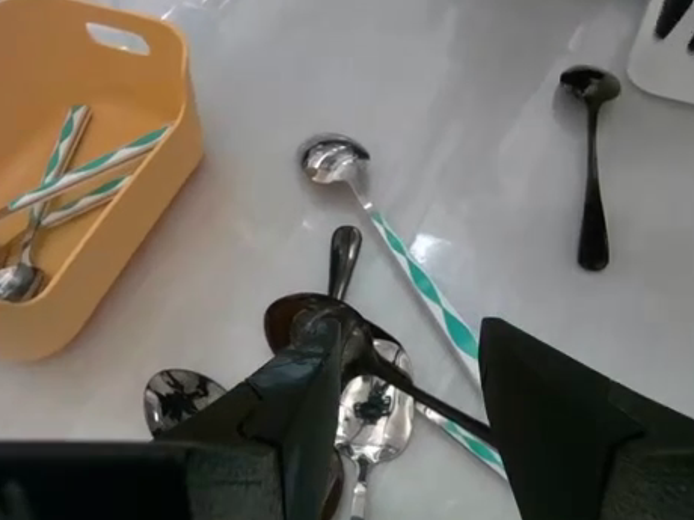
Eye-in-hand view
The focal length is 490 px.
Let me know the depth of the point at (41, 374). About 0.28 metres.
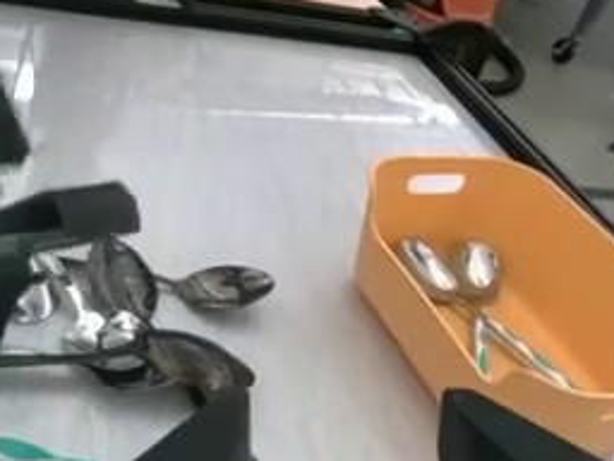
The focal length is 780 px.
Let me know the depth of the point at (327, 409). About 0.41 metres.
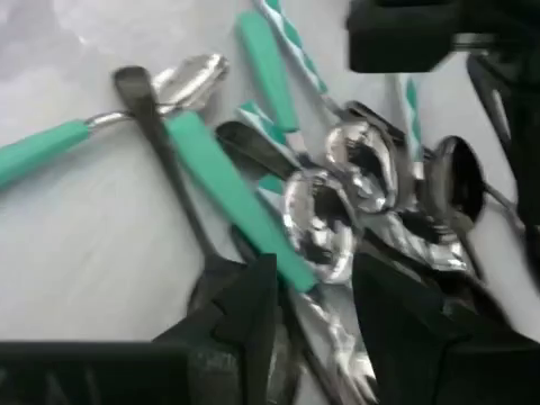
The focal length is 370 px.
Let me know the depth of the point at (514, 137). About 0.14 metres.
